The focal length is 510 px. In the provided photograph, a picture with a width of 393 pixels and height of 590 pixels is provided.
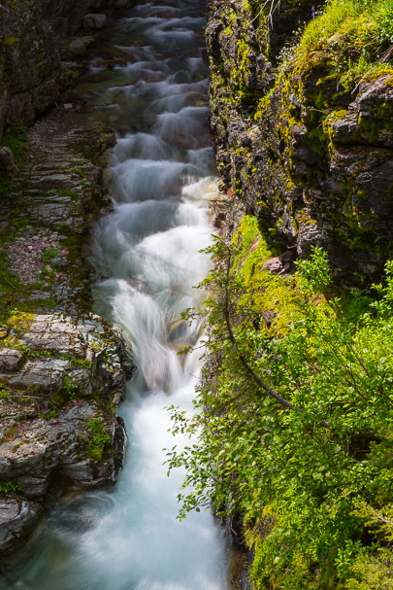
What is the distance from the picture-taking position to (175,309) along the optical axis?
37.6 ft

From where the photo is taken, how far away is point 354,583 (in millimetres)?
3775

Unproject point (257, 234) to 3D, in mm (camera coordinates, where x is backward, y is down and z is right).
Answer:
(-9767, -1174, 1183)

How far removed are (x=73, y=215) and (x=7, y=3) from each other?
6.00 m

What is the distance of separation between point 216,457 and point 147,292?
290 inches

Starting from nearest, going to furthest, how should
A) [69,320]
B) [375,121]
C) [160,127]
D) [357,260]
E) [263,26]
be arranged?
[375,121]
[357,260]
[263,26]
[69,320]
[160,127]

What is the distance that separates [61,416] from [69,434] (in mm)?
373

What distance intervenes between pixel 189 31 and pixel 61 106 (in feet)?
24.5

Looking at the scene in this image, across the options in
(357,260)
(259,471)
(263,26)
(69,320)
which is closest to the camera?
(259,471)

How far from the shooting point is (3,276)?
10667 millimetres

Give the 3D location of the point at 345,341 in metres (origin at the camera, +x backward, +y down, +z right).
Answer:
(-4.62, 0.41, 1.35)

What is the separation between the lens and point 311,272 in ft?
16.7

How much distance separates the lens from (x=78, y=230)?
40.6 ft

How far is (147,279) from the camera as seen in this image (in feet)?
39.8

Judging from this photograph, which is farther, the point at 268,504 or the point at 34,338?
the point at 34,338

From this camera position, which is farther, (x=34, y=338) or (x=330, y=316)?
(x=34, y=338)

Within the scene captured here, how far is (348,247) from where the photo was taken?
21.2 feet

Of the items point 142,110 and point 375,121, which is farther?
point 142,110

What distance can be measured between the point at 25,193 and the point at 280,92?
7966 millimetres

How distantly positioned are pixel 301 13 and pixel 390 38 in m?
2.60

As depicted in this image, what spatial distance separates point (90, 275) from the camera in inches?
462

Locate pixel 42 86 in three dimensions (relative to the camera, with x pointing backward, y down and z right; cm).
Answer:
(-1569, -655, -483)

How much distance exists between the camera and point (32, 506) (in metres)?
8.23
